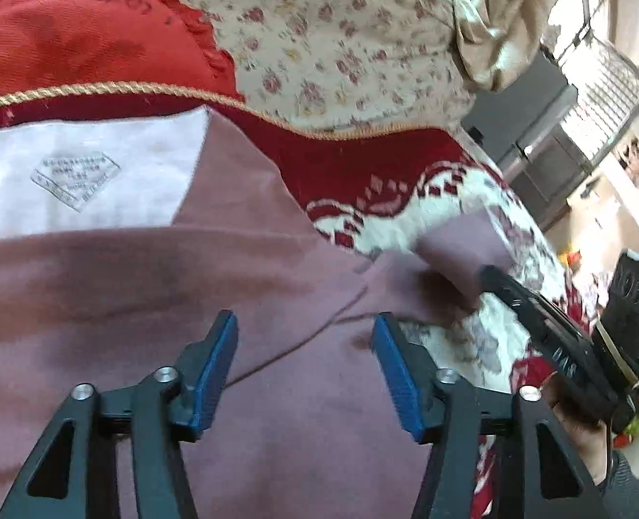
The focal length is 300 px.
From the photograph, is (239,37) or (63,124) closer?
(63,124)

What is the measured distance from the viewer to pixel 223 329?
0.340 feet

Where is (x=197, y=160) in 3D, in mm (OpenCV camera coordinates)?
(-82, -66, 181)

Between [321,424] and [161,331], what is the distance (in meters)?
0.12

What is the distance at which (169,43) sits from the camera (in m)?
0.17

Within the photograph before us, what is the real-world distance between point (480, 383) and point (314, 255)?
253 mm

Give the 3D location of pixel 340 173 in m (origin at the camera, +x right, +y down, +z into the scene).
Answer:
(0.029, -0.119, 0.402)

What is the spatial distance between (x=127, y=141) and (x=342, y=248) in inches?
9.59

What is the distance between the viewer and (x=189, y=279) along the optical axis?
17.5 cm

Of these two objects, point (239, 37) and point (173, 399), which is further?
point (239, 37)

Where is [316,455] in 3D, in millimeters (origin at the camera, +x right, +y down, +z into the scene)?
(0, 127, 164)

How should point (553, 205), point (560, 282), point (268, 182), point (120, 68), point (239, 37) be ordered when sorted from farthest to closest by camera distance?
point (553, 205), point (560, 282), point (239, 37), point (268, 182), point (120, 68)

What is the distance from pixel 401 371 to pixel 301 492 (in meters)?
0.13

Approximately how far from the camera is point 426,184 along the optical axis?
0.48m

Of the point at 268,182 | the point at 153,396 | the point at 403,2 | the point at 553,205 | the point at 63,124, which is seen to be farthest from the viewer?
the point at 553,205

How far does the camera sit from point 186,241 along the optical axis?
0.570ft

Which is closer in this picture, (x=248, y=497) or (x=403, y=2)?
(x=248, y=497)

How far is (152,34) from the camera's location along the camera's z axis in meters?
0.15

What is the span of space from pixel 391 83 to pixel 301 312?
17.57 inches

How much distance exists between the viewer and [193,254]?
0.584 ft

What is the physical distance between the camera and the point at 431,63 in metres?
0.50

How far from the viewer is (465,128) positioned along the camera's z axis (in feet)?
2.69

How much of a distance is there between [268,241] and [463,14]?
2.209 ft
